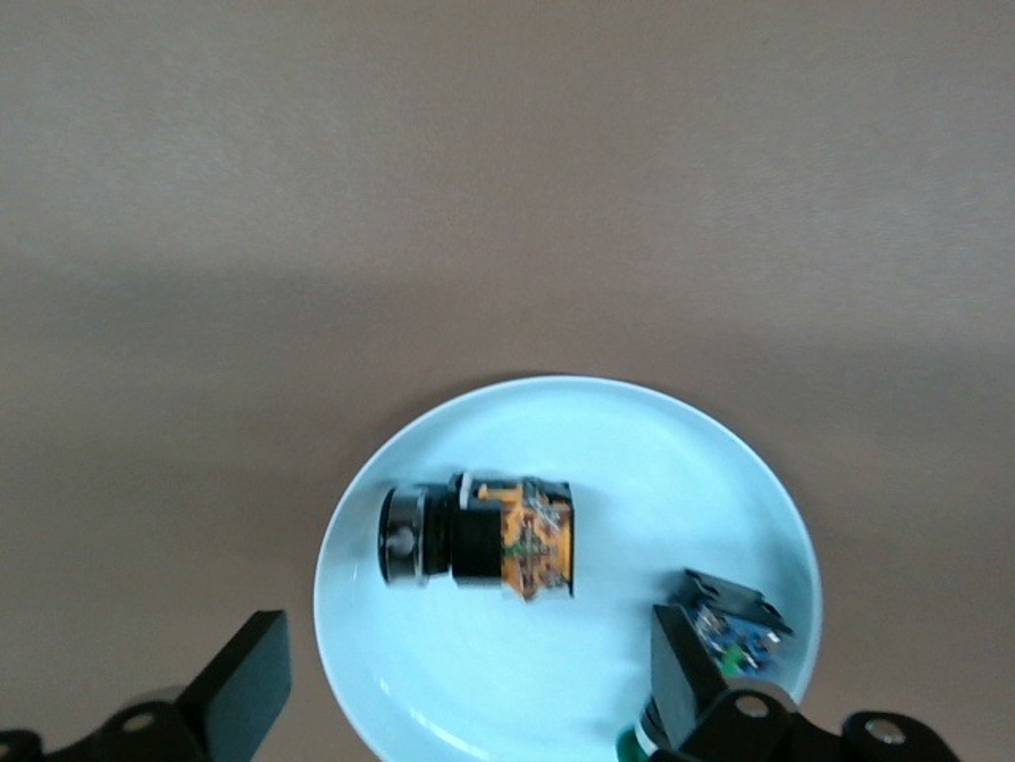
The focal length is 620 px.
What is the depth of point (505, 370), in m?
0.227
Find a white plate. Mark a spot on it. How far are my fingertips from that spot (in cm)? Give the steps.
Where the fingertips would meet: at (474, 620), depth ~ 16.4 cm
White plate: at (446, 673), depth ~ 24.7 cm
Forward = object depth - fingertip depth = 24.7 - 16.4 = 8.3 cm
Right of the fingertips ~ -1.6 cm
Down from the fingertips ~ 5.3 cm
Total distance = sqrt(forward**2 + right**2 + down**2) = sqrt(8.3**2 + (-1.6)**2 + 5.3**2) = 10.0 cm
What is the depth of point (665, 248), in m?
0.216
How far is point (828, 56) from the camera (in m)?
0.201
